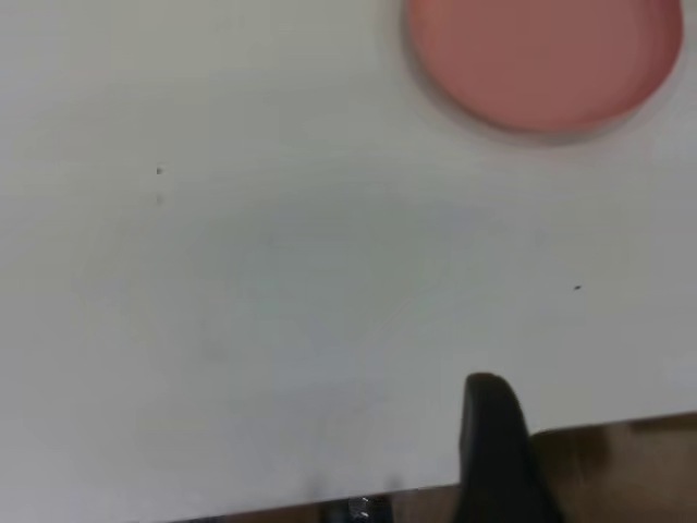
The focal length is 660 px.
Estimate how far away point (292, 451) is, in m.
0.379
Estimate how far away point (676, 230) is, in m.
0.431
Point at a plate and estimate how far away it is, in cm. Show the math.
Position in the image: (545, 60)
Opposite edges: (422, 66), (673, 66)
Apparent size = 673 - 422 = 251 px
True size ≈ 17.5 cm
Distance = focal length × true size / apparent size = 660 × 17.5 / 251 = 46.0 cm
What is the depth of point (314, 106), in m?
0.445
